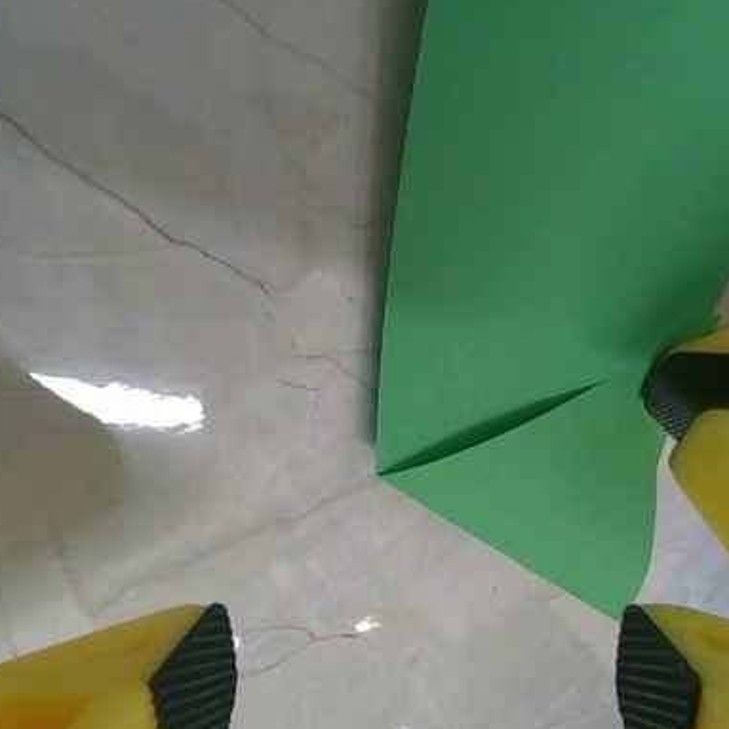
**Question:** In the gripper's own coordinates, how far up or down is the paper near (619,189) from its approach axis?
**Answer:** It's 1.7 in up in the gripper's frame.

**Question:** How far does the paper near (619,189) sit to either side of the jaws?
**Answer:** It's 1.3 in right.

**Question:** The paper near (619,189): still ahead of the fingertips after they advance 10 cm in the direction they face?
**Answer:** No

